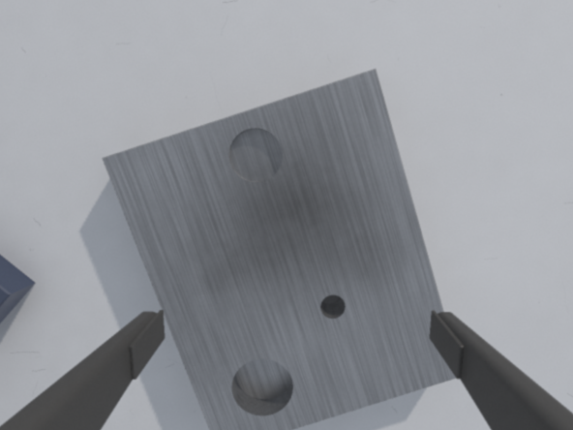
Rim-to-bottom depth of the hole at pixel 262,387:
10 mm
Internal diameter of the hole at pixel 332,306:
9 mm
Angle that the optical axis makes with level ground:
82 deg
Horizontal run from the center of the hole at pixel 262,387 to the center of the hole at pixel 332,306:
39 mm
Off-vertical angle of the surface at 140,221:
90 deg
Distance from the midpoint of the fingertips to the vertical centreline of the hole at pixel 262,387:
39 mm
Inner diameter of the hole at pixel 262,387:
22 mm
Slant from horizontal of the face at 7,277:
90 deg
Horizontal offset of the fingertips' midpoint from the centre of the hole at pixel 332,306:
14 mm
